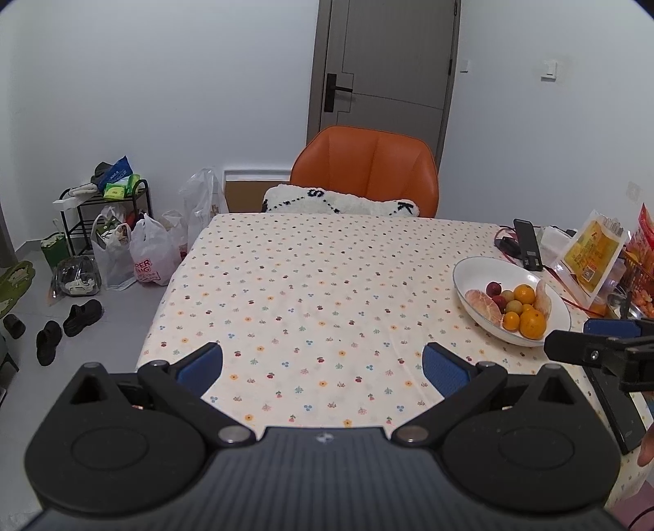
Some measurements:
What's the distance between the spot at (x=436, y=266) and the spot at (x=517, y=56)?
1: 1.33 m
2: 0.60 m
1

The spot at (x=517, y=56) or the spot at (x=88, y=234): which one is nearer the camera?
1: the spot at (x=517, y=56)
2: the spot at (x=88, y=234)
1

Guess how far the spot at (x=526, y=253) is from the lens.
1: 0.25 m
2: 1.14 m
3: 0.53 m
4: 0.12 m
3

What is the depth value of the spot at (x=257, y=111)?
1: 1.54 m
2: 0.74 m
1

What distance separates the spot at (x=176, y=262) from the camera?
1: 3.06 m
2: 1.50 m
2

Depth to the spot at (x=239, y=48), please.
1: 0.89 m
2: 1.31 m
2

What is the distance between the camera and the spot at (x=436, y=266)?
1: 0.73 m
2: 0.50 m
2

How far is the spot at (x=526, y=253) away from the spot at (x=88, y=234)?
1: 4.69 m
2: 2.37 m
2

